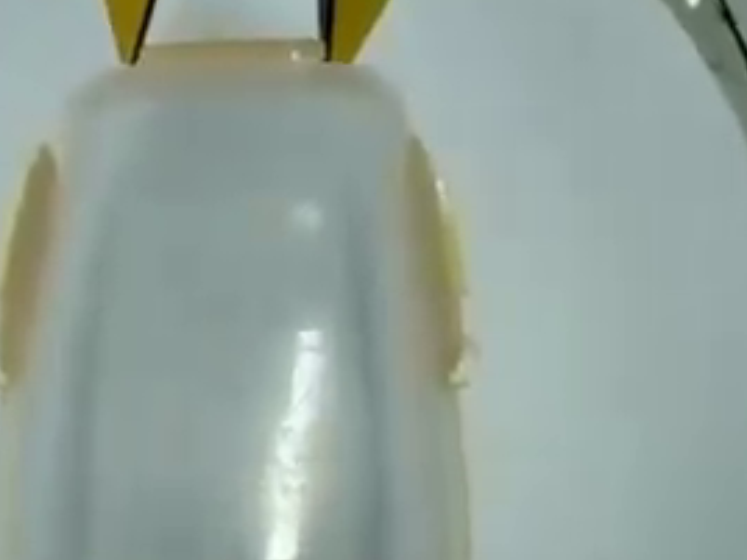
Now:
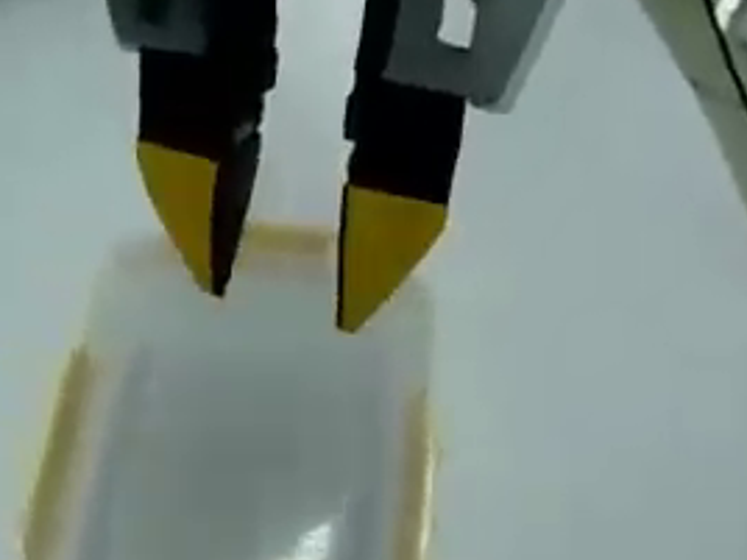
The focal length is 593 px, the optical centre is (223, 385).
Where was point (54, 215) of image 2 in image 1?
[40, 105]
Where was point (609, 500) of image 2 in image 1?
[630, 356]
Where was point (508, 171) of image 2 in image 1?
[492, 61]
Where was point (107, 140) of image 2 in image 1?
[92, 40]
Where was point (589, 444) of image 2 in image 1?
[603, 301]
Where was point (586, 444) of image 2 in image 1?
[600, 301]
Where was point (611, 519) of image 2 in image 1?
[636, 375]
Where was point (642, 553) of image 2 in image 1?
[671, 411]
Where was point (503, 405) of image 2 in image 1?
[512, 260]
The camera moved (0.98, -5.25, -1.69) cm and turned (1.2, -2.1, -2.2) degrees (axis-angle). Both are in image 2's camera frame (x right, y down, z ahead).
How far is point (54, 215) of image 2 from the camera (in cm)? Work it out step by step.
Same point in image 1: (40, 105)
Lens distortion: too large to triangulate
Depth by eye ≈ 29.3 cm
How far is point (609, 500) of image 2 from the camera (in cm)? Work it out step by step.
Same point in image 1: (630, 356)
Lens distortion: too large to triangulate
Depth by eye ≈ 22.0 cm
